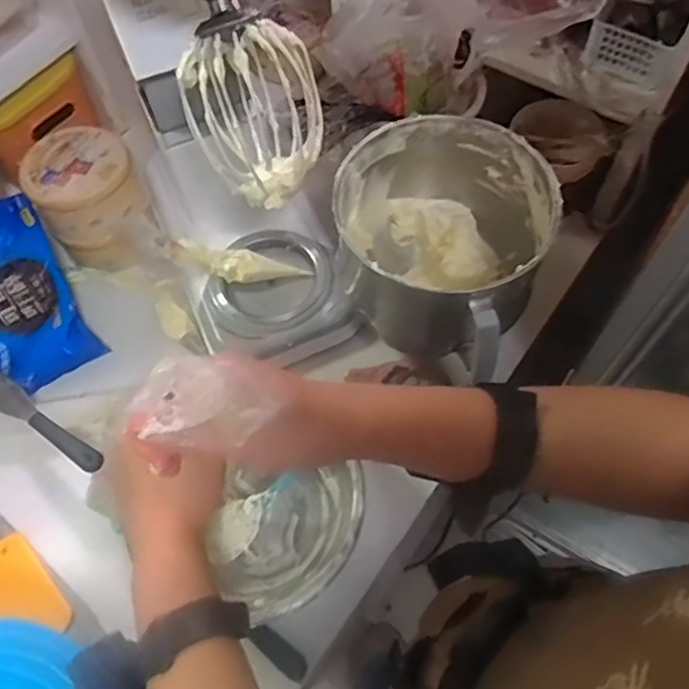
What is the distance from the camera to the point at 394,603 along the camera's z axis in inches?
54.82

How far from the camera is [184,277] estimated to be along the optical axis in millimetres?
839

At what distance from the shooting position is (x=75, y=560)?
0.675 meters

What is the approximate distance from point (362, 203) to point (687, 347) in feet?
1.697

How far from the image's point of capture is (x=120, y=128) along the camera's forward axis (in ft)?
3.220

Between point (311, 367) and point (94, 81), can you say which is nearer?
point (311, 367)

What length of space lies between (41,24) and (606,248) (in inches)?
31.66

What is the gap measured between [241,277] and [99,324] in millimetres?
206

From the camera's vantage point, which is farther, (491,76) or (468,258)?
(491,76)

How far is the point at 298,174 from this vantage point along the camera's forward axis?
0.606 m

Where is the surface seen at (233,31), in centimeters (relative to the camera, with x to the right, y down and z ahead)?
(-9.5, -26.7, 53.1)

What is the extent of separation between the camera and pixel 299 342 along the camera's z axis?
0.769m

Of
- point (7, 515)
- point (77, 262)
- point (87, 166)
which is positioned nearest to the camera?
point (7, 515)

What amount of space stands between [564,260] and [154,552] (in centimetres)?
71.1

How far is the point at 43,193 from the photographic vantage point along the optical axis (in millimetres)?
748

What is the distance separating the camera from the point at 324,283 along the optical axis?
31.34 inches

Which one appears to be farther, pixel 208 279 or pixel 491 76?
pixel 491 76

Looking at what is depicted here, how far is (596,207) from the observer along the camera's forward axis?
879 mm

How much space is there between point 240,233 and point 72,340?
10.17 inches

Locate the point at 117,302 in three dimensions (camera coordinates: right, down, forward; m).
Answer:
(-0.305, -0.056, 0.833)

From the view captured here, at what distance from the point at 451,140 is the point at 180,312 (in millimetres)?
402

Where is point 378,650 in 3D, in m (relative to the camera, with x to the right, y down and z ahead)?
(0.068, 0.617, 1.253)

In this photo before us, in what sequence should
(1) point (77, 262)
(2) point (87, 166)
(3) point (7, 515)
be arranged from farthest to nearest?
(1) point (77, 262), (2) point (87, 166), (3) point (7, 515)
